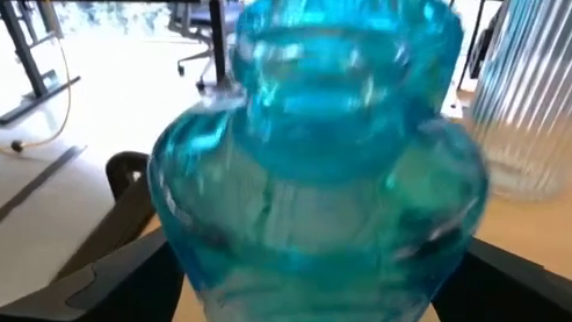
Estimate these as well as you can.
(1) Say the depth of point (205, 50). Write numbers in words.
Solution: nine feet
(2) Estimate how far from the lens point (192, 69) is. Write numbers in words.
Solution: nine feet
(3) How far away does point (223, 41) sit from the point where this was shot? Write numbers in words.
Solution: seven feet
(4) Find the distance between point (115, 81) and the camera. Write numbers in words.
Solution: nine feet
